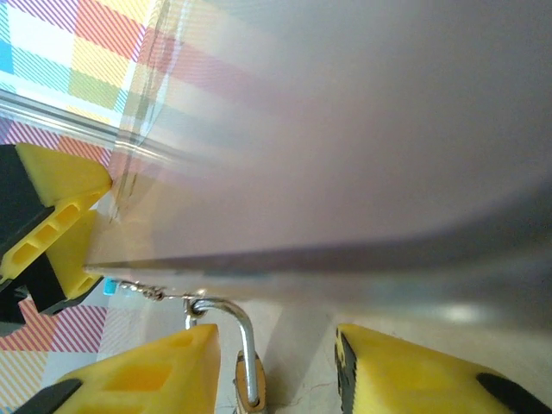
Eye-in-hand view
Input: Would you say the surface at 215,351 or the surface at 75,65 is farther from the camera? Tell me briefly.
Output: Looks like the surface at 75,65.
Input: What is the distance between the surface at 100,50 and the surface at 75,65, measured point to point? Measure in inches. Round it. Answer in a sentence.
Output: The distance is about 3 inches.
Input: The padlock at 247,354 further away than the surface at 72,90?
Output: No.
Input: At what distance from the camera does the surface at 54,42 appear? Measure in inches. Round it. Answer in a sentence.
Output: The surface at 54,42 sits about 22 inches away.
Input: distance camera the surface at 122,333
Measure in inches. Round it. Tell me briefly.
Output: About 18 inches.
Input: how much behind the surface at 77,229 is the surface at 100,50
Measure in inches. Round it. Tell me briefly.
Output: Looks like 14 inches.
